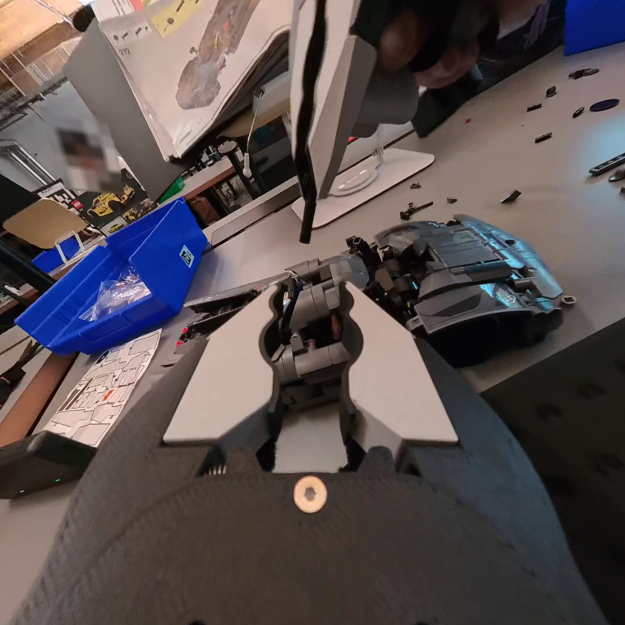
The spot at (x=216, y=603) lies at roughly 38 mm from the camera.
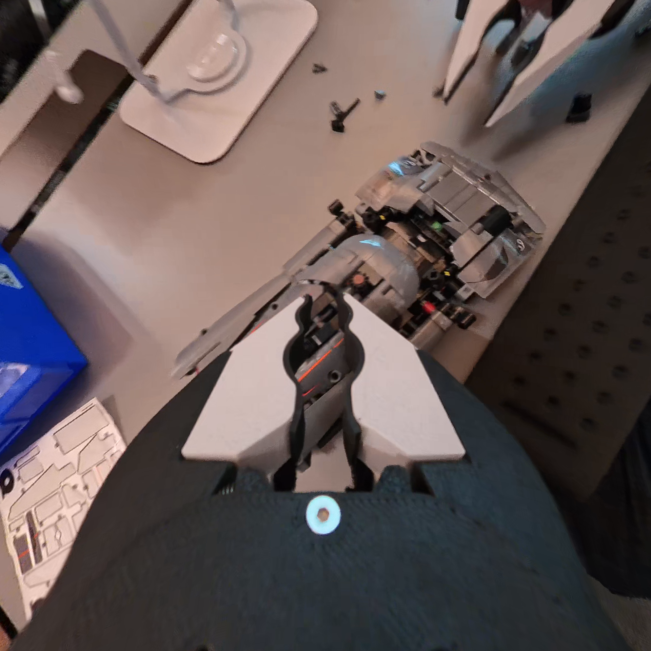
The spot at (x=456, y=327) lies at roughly 230 mm from the camera.
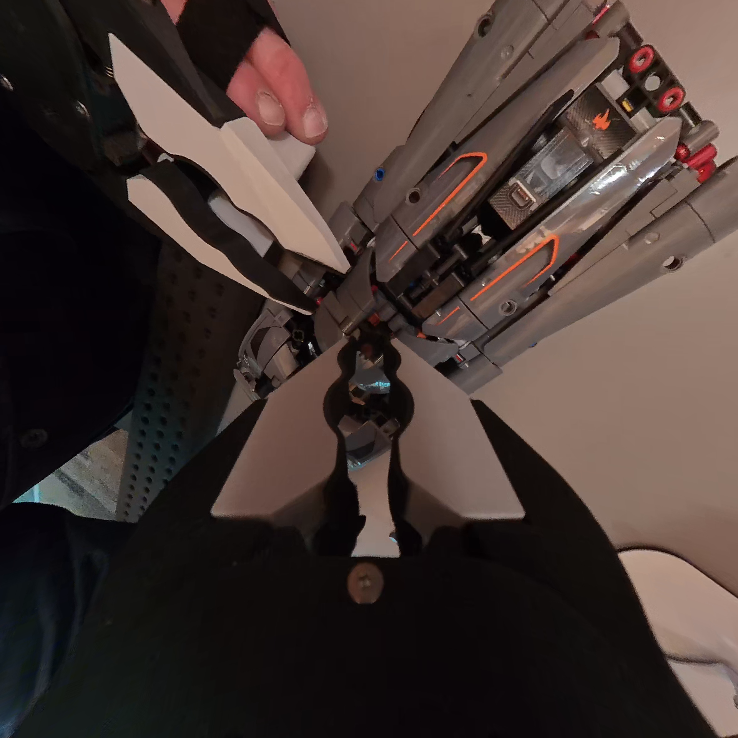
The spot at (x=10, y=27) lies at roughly 108 mm from the camera.
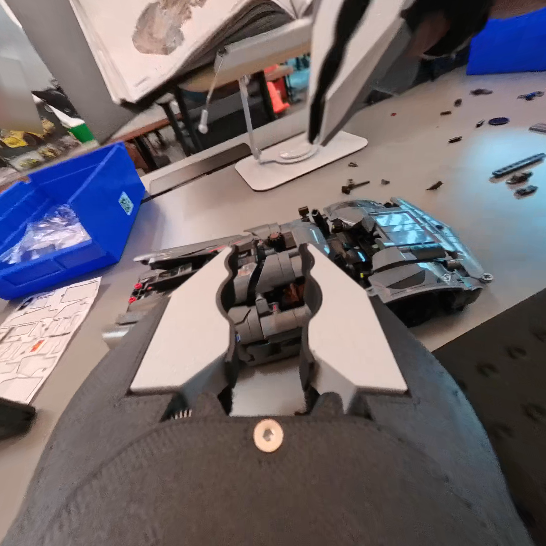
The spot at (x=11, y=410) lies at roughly 198 mm from the camera.
